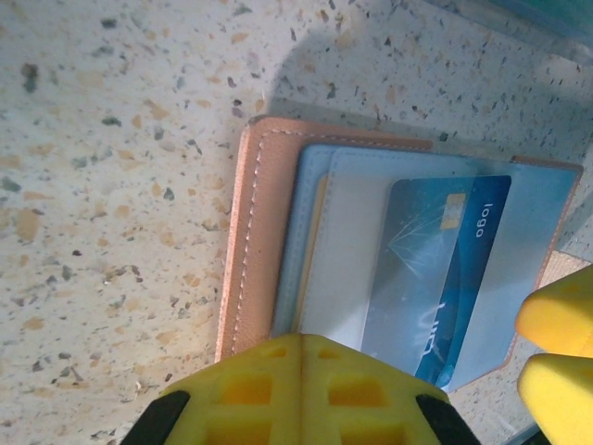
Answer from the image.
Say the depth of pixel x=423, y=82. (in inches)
3.9 inches
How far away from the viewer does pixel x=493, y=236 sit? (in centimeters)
12.8 centimeters
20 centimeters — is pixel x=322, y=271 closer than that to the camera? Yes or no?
yes
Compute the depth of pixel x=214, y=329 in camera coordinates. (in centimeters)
9.0 centimeters
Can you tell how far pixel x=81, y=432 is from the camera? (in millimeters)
80 millimeters
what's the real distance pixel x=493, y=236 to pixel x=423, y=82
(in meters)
0.063 meters
